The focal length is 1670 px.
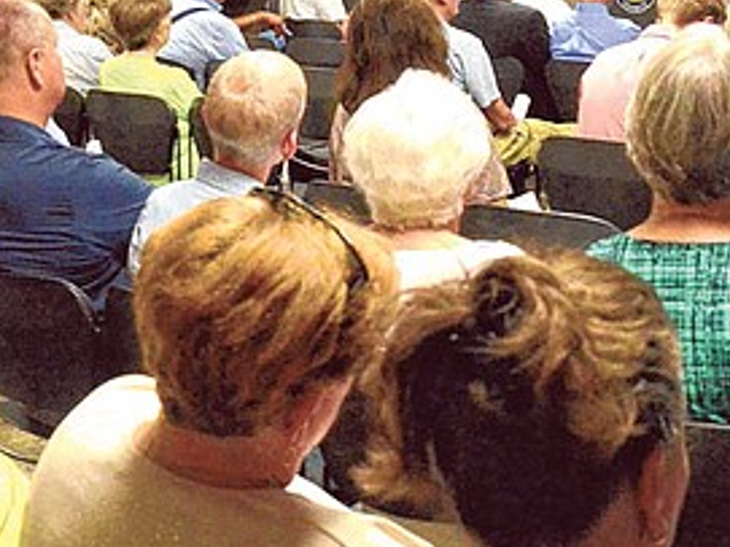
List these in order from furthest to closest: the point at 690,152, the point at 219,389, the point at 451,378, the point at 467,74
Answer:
the point at 467,74, the point at 690,152, the point at 219,389, the point at 451,378

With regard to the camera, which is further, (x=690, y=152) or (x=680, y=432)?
(x=690, y=152)

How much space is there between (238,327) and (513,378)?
509mm

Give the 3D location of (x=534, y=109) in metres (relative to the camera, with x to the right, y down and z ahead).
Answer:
(0.78, -0.76, 7.75)

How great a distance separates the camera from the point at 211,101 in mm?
3586

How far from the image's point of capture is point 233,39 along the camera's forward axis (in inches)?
288

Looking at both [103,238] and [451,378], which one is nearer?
[451,378]

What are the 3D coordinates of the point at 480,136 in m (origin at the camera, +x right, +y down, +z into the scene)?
(0.22, -0.26, 3.13)

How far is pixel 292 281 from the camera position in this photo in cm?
171

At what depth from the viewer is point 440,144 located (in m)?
3.02

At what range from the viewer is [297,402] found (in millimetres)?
1721

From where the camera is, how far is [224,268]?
171 cm

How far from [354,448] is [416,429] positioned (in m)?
1.51

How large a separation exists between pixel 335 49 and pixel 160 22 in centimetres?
257

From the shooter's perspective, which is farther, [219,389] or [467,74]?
[467,74]

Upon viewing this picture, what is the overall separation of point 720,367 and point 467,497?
1.39 metres

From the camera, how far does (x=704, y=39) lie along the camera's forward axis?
296cm

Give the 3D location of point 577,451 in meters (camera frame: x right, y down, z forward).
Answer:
(0.16, 0.13, 1.24)

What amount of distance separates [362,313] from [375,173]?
1325 mm

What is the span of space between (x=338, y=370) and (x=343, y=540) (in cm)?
18

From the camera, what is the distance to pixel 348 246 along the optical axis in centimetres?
178

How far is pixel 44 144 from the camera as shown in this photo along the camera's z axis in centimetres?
395

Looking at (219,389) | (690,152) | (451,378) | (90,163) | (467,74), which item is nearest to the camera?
(451,378)
